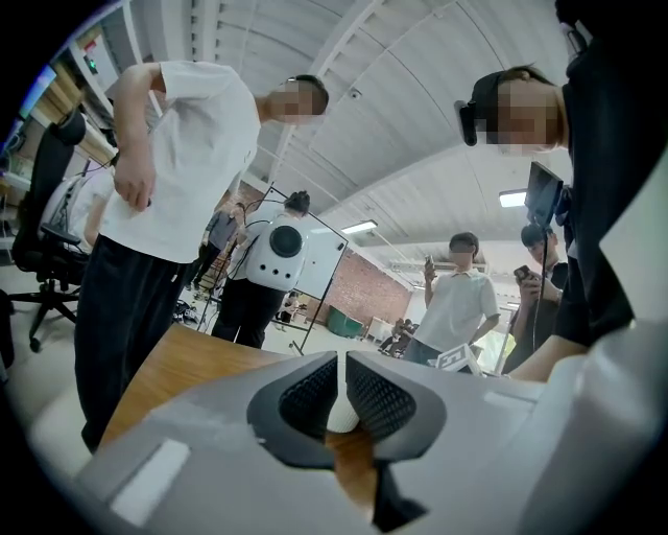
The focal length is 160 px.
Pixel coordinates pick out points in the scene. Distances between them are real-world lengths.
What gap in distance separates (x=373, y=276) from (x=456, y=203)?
10.907ft

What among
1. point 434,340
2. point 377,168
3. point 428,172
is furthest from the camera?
point 377,168

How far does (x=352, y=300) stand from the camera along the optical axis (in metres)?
4.702

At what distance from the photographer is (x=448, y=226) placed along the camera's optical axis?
2.516 meters

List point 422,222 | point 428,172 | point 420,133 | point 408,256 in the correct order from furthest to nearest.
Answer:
point 408,256, point 422,222, point 428,172, point 420,133

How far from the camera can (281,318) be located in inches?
108.01

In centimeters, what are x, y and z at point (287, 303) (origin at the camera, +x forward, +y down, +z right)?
(289.2, 61.4, -100.3)

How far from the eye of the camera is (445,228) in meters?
2.621

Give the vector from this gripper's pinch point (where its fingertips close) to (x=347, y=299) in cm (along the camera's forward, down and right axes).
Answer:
(451.1, 77.6, 19.9)

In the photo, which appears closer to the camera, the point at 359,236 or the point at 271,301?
the point at 271,301

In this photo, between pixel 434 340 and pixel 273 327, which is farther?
pixel 273 327

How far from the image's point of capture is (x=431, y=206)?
232.2 centimetres

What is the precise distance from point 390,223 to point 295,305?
8.635 ft

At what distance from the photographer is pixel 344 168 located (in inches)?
94.57

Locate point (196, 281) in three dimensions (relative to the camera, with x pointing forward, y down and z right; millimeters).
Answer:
(2368, 191, -2704)

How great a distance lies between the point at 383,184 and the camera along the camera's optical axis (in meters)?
2.154

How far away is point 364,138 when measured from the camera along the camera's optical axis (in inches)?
67.75

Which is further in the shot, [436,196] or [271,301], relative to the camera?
[436,196]

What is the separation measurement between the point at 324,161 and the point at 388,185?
118.8 centimetres

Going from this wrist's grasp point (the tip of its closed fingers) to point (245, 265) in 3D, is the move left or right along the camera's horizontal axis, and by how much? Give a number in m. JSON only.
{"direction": "left", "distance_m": 0.596}

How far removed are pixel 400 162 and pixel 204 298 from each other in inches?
141.30

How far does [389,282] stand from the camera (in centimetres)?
525.9

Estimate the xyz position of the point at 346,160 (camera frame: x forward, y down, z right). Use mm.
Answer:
(2222, -1786, 95)

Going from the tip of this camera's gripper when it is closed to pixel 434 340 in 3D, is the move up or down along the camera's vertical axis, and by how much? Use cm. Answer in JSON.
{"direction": "down", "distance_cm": 38.7}

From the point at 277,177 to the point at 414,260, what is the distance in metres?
4.252

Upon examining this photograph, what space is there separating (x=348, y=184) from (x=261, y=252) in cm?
256.6

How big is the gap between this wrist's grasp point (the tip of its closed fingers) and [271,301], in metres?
1.067
